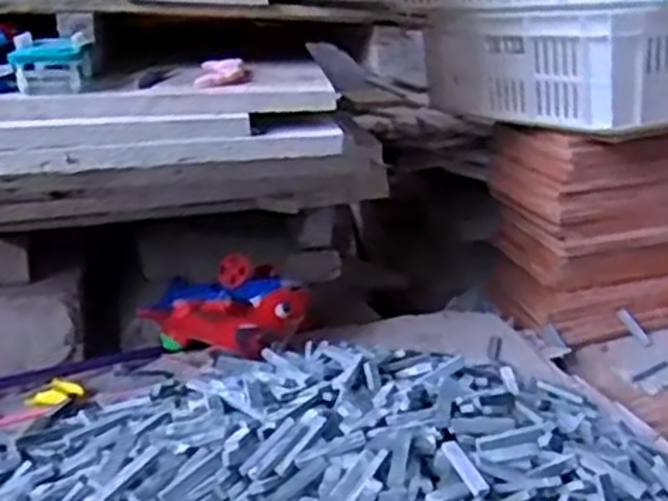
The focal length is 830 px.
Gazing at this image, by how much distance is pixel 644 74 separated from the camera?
37.05 inches

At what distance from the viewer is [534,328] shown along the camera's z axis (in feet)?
3.940

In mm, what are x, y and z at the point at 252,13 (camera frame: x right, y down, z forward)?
(-86, -267, 984)

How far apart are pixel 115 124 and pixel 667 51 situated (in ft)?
2.017

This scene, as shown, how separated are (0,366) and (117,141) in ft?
1.442

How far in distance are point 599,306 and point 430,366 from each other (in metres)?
0.357

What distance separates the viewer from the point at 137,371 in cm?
114.1

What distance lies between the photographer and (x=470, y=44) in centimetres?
112.0

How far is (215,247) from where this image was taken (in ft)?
4.202

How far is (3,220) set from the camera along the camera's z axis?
1.081m

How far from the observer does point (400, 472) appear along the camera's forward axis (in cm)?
72.9

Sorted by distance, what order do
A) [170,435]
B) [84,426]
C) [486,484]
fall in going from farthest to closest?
[84,426] > [170,435] > [486,484]

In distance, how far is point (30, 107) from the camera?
2.778ft

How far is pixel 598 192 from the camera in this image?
107.1cm

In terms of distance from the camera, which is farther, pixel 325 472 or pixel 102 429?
pixel 102 429

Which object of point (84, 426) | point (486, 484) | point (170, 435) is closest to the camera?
point (486, 484)

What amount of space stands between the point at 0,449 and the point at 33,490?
0.487 feet

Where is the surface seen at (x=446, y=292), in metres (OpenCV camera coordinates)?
(0.249, 0.092, 1.796)

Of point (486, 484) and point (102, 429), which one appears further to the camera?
point (102, 429)

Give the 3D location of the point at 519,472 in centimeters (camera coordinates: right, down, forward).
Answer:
(17.2, 20.6, 75.1)

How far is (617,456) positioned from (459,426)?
0.154 metres

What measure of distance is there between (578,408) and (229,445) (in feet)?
1.242

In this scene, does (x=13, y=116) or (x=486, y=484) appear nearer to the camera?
(x=486, y=484)
